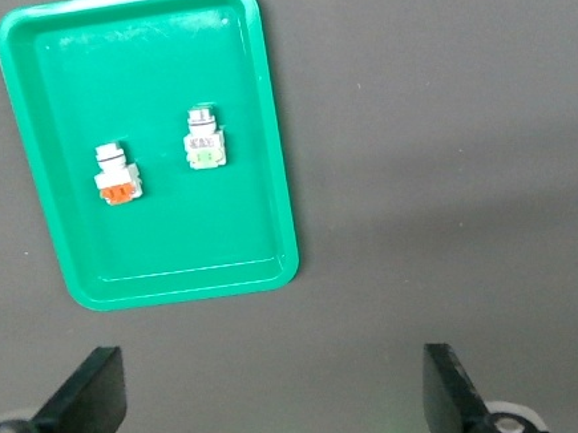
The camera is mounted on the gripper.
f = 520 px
- Is the spot at pixel [13, 357] located more distant from the camera compared to the spot at pixel [201, 11]? (yes/no)
- yes
- Compare the spot at pixel [27, 322] with the spot at pixel [219, 145]: which one is closer to the camera?
- the spot at pixel [219, 145]
- What's the depth of the spot at pixel [278, 275] in this frame?
- 0.583 meters
- How far back from the lens is the spot at pixel [346, 226]?
- 0.589 meters
- What distance separates the spot at pixel [512, 242] from the camera?
- 0.589 meters
- How far is the spot at pixel [512, 242] away from the spot at pixel [201, 11]?
- 0.429 meters
